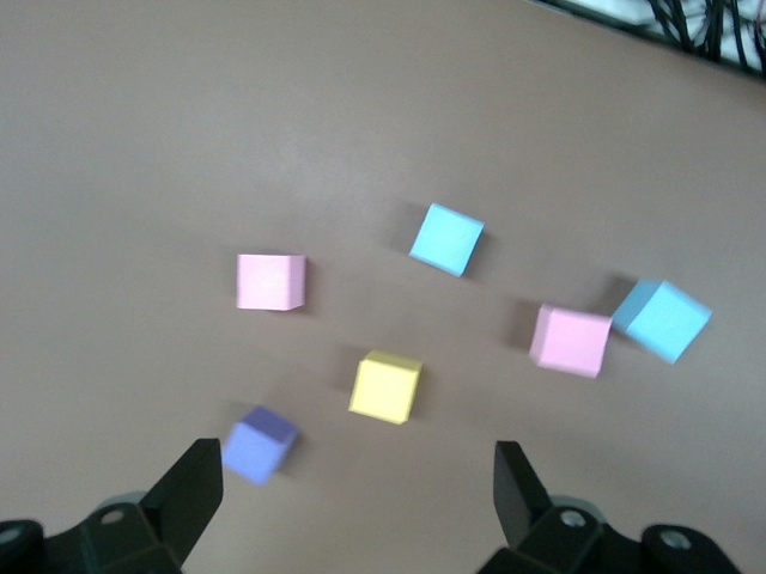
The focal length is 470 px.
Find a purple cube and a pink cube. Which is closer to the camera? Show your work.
Purple cube: pixel (259, 441), depth ≈ 54.8 cm
Pink cube: pixel (570, 337), depth ≈ 49.1 cm
Compare the depths: 49.1 < 54.8
Closer to the camera: pink cube
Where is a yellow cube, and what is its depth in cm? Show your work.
Location: (387, 377)
Edge pixels: (356, 379), (413, 393)
Span in the image = √((413 − 356)² + (393 − 379)²) = 59 px
Real span ≈ 6.6 cm
Distance = focal length × real span ÷ span in the image = 470 × 6.6 ÷ 59 = 52.6 cm
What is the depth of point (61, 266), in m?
0.630
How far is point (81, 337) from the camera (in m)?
0.635
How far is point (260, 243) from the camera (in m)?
0.591
